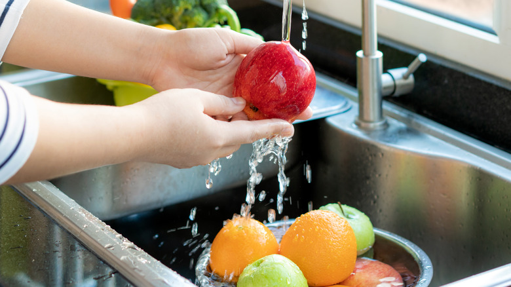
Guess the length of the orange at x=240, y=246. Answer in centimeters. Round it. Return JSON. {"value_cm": 7}
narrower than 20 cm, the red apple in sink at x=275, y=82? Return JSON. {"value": true}
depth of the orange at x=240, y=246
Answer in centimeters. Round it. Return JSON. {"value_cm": 92}
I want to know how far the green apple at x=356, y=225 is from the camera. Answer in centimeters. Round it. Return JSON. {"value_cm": 98}
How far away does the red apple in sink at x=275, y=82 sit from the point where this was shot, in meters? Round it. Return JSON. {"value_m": 0.91}
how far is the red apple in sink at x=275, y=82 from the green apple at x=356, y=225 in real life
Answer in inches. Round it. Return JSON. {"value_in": 7}
